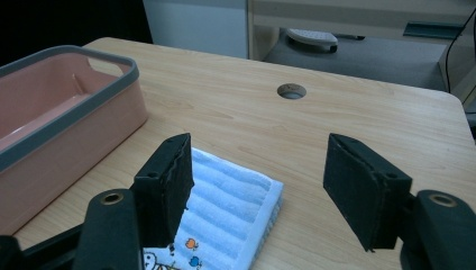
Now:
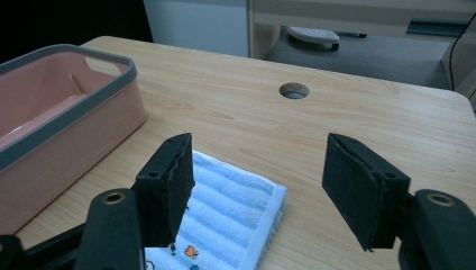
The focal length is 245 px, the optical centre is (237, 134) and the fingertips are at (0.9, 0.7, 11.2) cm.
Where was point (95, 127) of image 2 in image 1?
[99, 126]
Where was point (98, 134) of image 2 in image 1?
[101, 132]
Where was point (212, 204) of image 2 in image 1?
[212, 199]
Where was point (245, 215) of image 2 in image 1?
[243, 209]
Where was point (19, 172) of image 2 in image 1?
[27, 168]
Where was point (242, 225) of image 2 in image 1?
[241, 218]
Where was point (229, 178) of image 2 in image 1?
[228, 174]
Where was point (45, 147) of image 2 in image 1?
[51, 144]
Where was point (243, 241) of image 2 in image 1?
[241, 234]
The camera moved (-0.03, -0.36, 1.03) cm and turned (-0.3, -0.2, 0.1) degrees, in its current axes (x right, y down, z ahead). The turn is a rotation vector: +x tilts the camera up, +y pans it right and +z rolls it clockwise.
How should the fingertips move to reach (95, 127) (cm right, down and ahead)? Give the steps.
In image 1: (99, 126)
Lens distortion: small
With the camera's turn undone = (99, 126) rotated by (0.3, 0.2, -0.1) degrees = (100, 125)
Parallax in x = 100 - 95 = 5 px, too small to triangulate
Estimated depth ≈ 28.6 cm
Right of the camera = (x - centre x) · depth / focal length = (95 - 237) · 28.6 / 245 = -16.6 cm
Down from the camera = (y - centre y) · depth / focal length = (127 - 134) · 28.6 / 245 = -0.8 cm
From the fingertips = (right, down, depth) - fingertips = (-16.6, -0.8, 28.6) - (0.9, 0.7, 11.2) = (-17.5, -1.5, 17.4) cm
Between the fingers? no
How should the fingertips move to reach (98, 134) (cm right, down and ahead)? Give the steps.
In image 1: (101, 132)
Lens distortion: small
With the camera's turn undone = (101, 132) rotated by (0.3, 0.2, -0.1) degrees = (102, 131)
Parallax in x = 102 - 98 = 4 px, too small to triangulate
Estimated depth ≈ 29.3 cm
Right of the camera ≈ -16.8 cm
Down from the camera ≈ 0.0 cm
From the fingertips = (right, down, depth) - fingertips = (-16.8, 0.0, 29.3) - (0.9, 0.7, 11.2) = (-17.7, -0.7, 18.1) cm
Between the fingers? no
